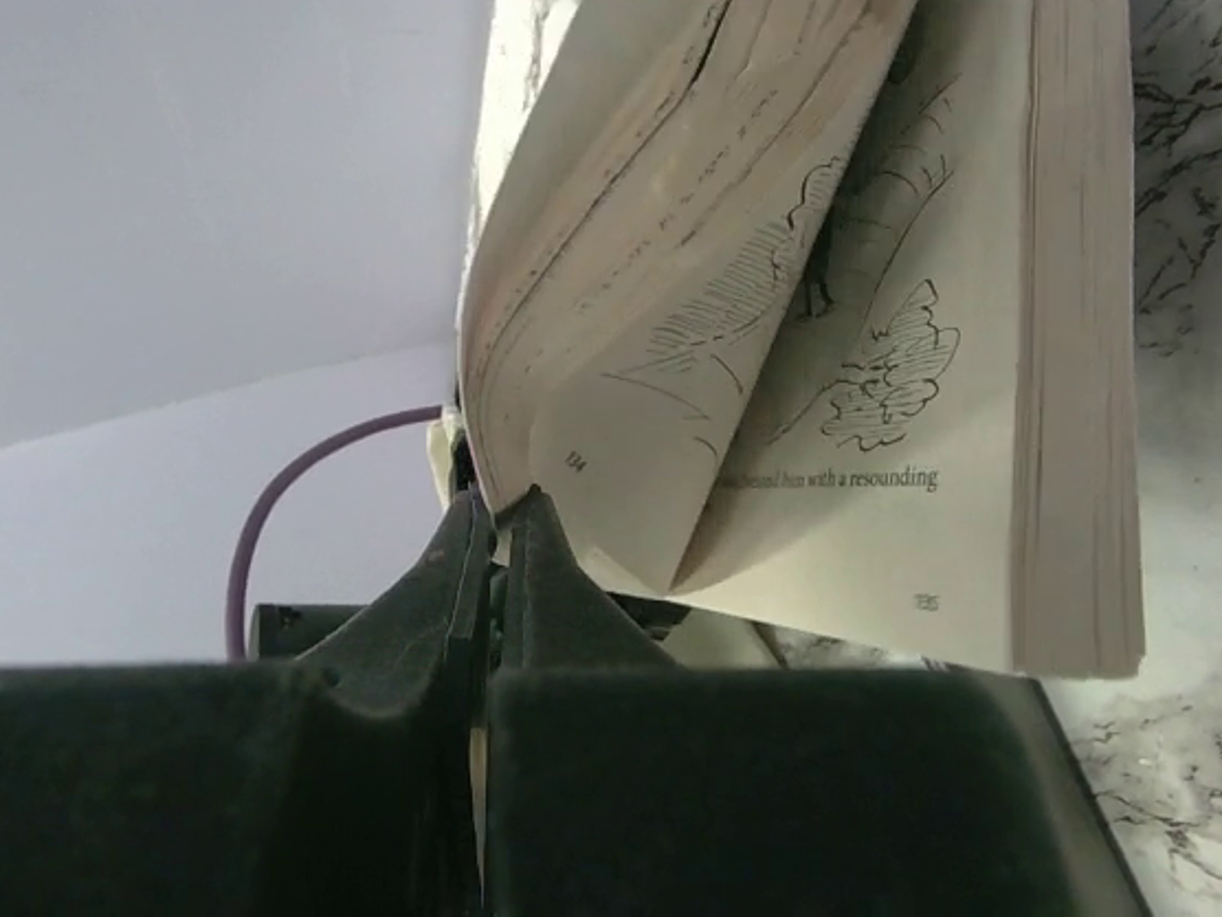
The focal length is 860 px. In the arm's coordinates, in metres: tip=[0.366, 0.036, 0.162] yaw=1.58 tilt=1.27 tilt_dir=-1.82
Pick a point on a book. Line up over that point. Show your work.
Book: at (928, 170)
Spot straight below the gripper: (945, 408)
Offset right in the picture ~ -0.036 m
Offset up in the picture ~ 0.034 m
Picture right, in the arm's axes = (cos(yaw), sin(yaw)) = (cos(1.58), sin(1.58)) = (-0.009, 1.000)
Picture up, in the arm's axes = (-sin(yaw), cos(yaw)) = (-1.000, -0.009)
Move = offset right * picture right + offset up * picture up = -0.036 * (-0.009, 1.000) + 0.034 * (-1.000, -0.009) = (-0.034, -0.036) m
New position = tip + move = (0.366, 0.036) + (-0.034, -0.036) = (0.332, 0.000) m
Length of the move = sqrt((-0.034)**2 + (-0.036)**2) = 0.050 m
Lined up before the move (within 0.02 m)? 0.050 >= 0.02, so no
